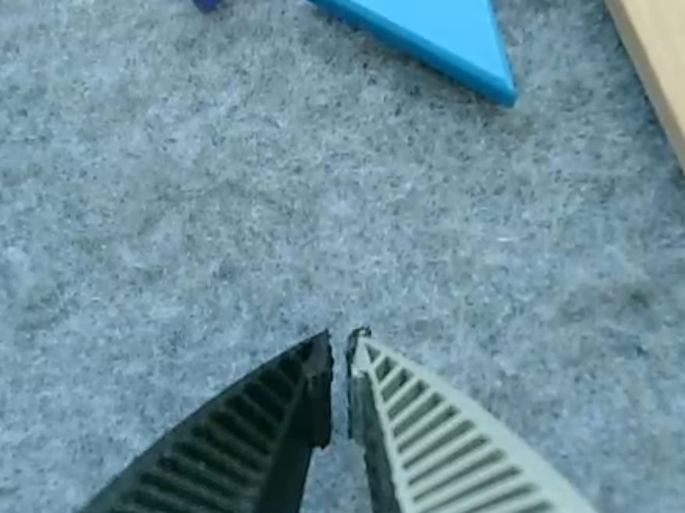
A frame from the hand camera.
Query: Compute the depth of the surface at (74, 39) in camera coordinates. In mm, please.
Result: ~141 millimeters.
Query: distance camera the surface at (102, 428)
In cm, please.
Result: ~13.6 centimeters.
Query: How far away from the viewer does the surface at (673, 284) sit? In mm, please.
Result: ~120 millimeters.
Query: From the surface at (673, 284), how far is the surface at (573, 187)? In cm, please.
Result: ~2.3 centimeters.
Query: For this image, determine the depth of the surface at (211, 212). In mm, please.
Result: ~134 millimeters.
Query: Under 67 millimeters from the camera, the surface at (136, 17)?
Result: No.
